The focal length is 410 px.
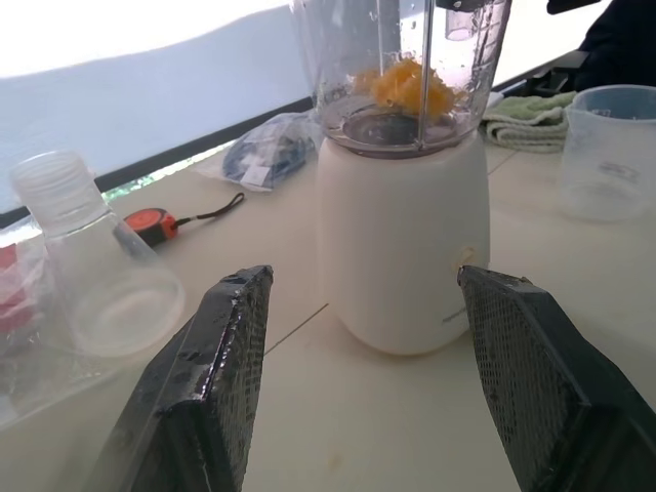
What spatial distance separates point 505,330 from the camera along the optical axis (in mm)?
78

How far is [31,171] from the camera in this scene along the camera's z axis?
28.4 cm

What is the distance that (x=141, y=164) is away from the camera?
2.436 feet

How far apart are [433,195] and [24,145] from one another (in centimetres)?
66.2

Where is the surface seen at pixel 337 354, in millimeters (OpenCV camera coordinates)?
(11, 85, 315)

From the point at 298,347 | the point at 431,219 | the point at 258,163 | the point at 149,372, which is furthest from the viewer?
the point at 258,163

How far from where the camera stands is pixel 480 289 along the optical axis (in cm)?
9.2

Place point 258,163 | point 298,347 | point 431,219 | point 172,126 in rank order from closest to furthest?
point 431,219 < point 298,347 < point 258,163 < point 172,126

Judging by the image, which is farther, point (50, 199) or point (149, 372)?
point (50, 199)

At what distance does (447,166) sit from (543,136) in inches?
15.21

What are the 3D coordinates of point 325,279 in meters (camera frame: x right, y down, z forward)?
(0.001, 0.026, 0.312)

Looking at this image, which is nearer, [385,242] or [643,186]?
[385,242]

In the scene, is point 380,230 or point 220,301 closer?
point 220,301

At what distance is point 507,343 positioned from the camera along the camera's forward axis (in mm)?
77

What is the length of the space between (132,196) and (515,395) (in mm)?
597

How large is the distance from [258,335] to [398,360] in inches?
9.35

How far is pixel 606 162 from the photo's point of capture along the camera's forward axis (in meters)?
0.384

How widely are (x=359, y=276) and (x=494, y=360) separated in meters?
0.195

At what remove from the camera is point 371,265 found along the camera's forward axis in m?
0.269

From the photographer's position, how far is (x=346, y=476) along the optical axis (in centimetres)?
23.6

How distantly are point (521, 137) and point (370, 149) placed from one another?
1.310ft

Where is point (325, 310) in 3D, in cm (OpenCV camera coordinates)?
(0.2, 5.7, 35.7)

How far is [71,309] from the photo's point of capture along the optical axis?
0.345 m
